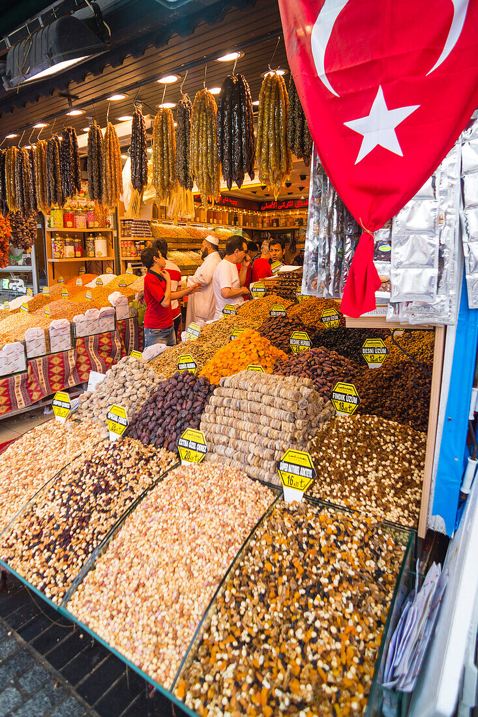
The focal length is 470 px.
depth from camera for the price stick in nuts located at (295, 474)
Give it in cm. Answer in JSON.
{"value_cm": 151.3}
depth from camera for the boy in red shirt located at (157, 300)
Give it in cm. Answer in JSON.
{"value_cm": 383.3}
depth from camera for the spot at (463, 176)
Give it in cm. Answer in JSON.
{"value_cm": 128.8}
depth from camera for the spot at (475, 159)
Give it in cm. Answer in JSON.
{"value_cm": 127.3}
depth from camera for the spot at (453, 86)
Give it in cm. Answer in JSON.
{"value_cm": 128.8}
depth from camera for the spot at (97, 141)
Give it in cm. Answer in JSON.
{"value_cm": 317.2}
